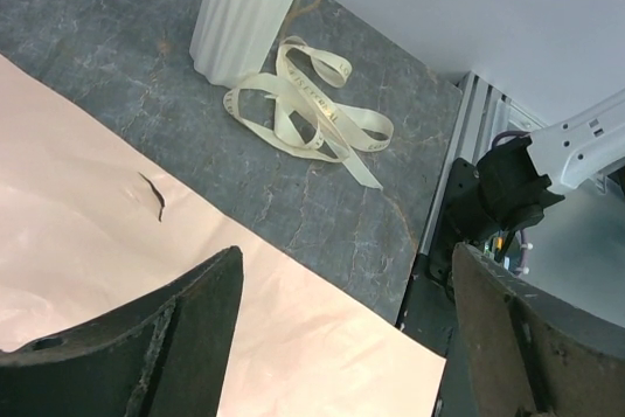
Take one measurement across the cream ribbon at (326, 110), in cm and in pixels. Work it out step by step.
True size ≈ 19.3 cm
Endpoints: (250, 76), (389, 139)
Size in the image = √((389 − 250)² + (139 − 76)²) = 153 px
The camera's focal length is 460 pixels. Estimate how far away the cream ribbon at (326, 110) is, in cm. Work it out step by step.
Depth = focal length × true size ÷ size in the image = 460 × 19.3 ÷ 153 = 58.0 cm
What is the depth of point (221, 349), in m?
0.13
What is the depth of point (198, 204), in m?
0.42
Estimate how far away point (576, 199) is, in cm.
74.1
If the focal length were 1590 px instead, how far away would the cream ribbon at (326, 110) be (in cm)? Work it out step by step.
Depth = focal length × true size ÷ size in the image = 1590 × 19.3 ÷ 153 = 200.6 cm
